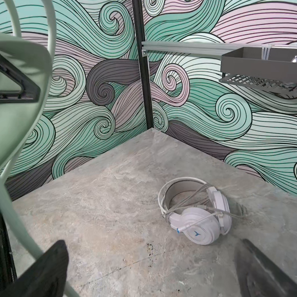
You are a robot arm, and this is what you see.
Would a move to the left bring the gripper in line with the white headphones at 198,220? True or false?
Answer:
false
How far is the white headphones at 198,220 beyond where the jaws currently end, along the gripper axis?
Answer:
roughly 26.2 cm
